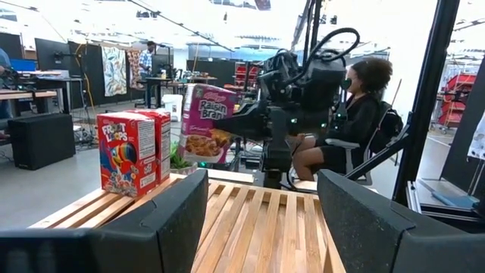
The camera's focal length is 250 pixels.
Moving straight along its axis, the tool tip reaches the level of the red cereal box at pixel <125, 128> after twenty-four centimetres.
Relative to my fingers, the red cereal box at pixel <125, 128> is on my left.
